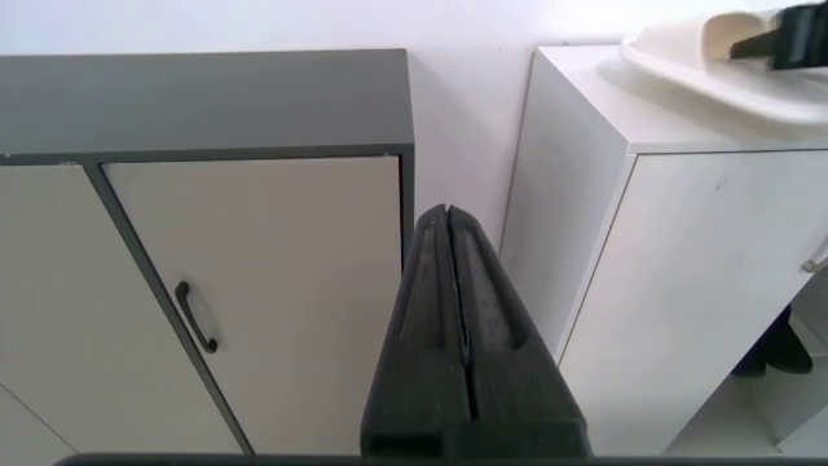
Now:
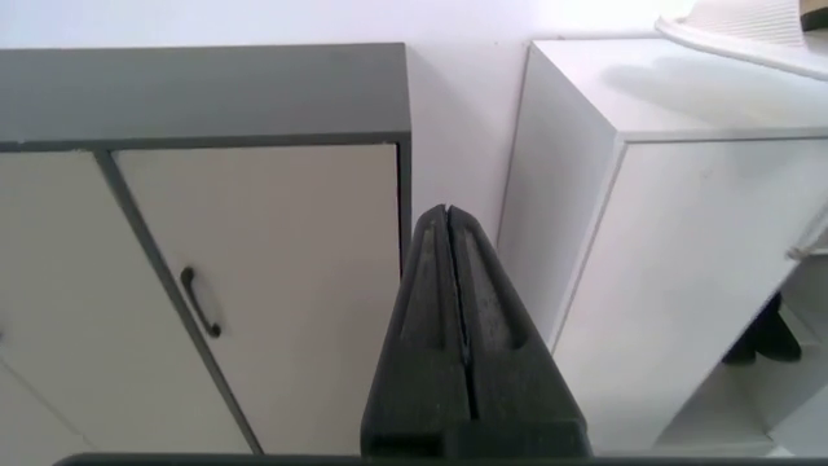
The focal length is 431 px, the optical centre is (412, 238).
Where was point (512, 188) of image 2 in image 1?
[516, 195]
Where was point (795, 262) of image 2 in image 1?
[809, 274]
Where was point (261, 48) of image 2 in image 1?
[260, 54]
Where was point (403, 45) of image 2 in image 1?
[404, 52]
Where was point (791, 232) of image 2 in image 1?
[803, 245]
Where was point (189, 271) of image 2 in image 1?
[184, 285]
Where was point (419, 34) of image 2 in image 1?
[420, 38]
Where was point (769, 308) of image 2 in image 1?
[779, 320]
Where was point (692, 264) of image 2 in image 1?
[703, 277]
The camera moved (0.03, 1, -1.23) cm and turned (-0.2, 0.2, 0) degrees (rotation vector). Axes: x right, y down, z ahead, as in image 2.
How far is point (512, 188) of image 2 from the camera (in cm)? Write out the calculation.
Match in image 1: (516, 195)
Lens distortion: small
Without the rotation = (516, 195) rotated by (0.2, -0.2, 0) degrees = (514, 194)
Disparity in y = 194 − 188 = 6 px, too small to triangulate
Depth by eye ≈ 62.7 cm
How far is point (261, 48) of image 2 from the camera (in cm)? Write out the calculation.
Match in image 1: (260, 54)
Lens distortion: small
Without the rotation = (260, 54) rotated by (0.2, -0.2, 0) degrees = (258, 52)
Disparity in y = 52 − 48 = 4 px, too small to triangulate
Depth by eye ≈ 49.3 cm
